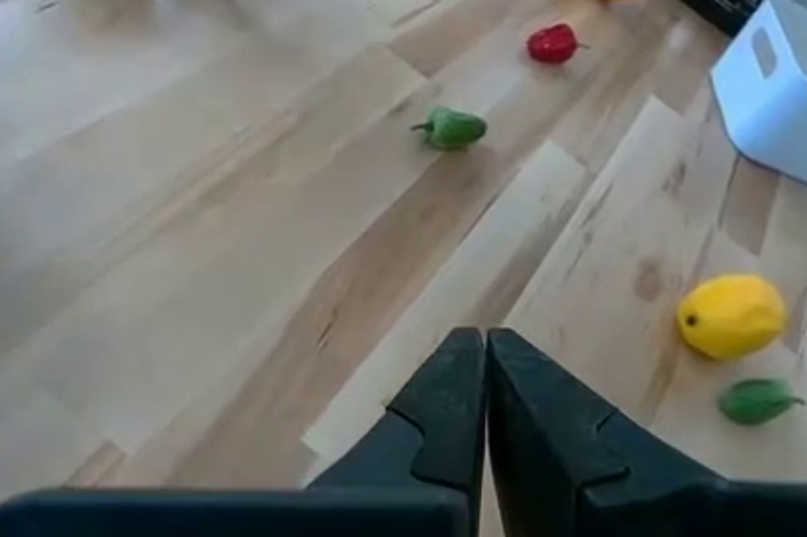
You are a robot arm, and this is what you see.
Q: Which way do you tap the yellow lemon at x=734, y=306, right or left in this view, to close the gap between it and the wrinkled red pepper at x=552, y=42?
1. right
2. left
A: 2
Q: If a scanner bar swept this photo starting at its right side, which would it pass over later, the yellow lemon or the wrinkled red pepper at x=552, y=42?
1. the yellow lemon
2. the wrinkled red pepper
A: 2
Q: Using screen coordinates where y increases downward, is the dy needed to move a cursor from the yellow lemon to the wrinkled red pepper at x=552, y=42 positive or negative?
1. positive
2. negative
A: 2
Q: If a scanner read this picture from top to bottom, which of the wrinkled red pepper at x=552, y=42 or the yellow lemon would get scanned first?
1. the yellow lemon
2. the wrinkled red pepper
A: 2
